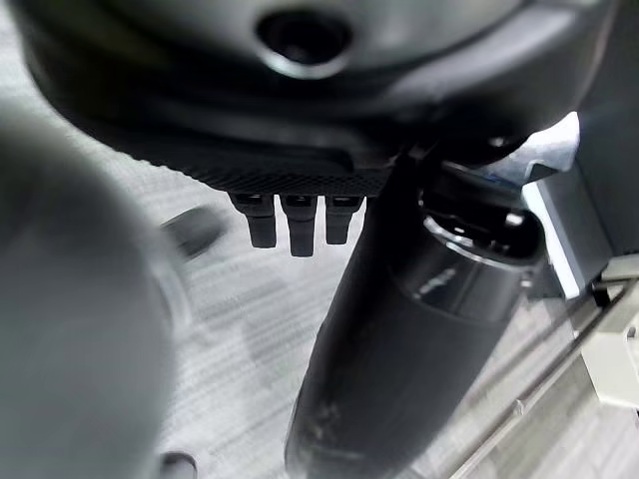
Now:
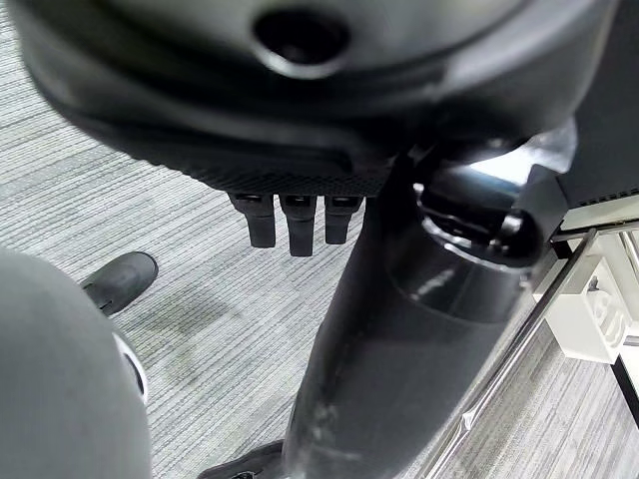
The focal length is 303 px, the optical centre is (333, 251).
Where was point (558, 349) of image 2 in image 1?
[594, 393]
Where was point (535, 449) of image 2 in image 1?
out of view
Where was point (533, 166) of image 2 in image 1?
on the gripper
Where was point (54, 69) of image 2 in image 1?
on the gripper
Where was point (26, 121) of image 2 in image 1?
hidden
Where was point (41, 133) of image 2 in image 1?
hidden
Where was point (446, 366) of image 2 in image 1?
on the gripper
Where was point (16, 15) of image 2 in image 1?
on the gripper
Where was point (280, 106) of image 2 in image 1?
on the gripper
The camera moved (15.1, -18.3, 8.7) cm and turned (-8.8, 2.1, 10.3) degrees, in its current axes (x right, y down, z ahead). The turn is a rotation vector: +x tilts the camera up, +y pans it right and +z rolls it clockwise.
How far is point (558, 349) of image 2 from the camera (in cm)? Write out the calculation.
In image 1: (594, 393)
Lens distortion: small
Without the rotation = (594, 393) rotated by (8.8, -2.1, -10.3) degrees = (580, 293)
Parallax in y = 293 − 349 = -56 px
Pixels from centre = 293 − 251 = 42 px
Depth = (focal length × move down − pixels from centre × move ahead) ÷ parallax = (303 × (-18.3) − 42 × 8.7) ÷ (-56) = (-5544.9 − 365.4) ÷ (-56) = -5910.3 ÷ (-56) = 105.5 cm
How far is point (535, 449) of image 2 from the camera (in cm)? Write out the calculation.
In image 1: out of view, so can't triangulate
Depth ≈ 96.4 cm
